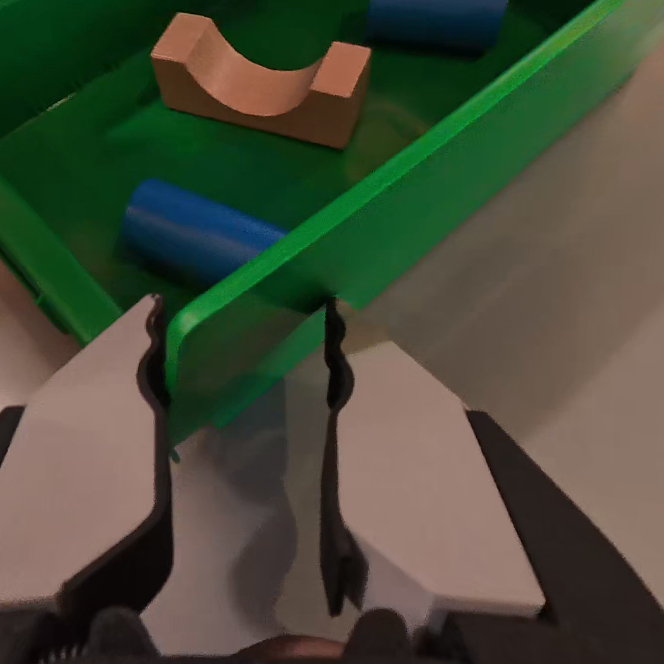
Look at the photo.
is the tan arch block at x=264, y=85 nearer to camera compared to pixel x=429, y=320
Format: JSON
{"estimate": false}

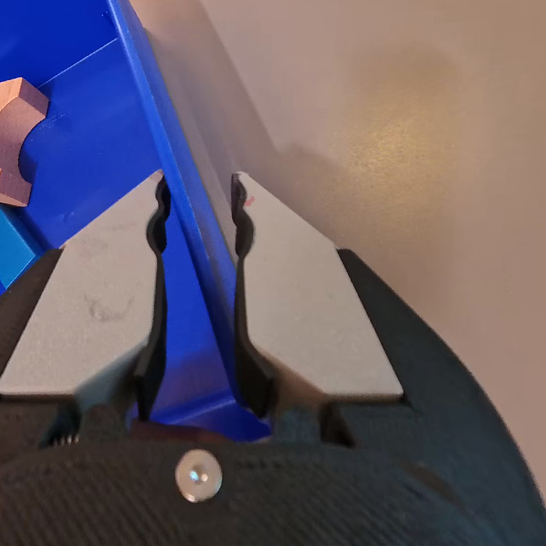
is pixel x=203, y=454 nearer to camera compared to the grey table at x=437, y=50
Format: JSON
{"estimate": true}

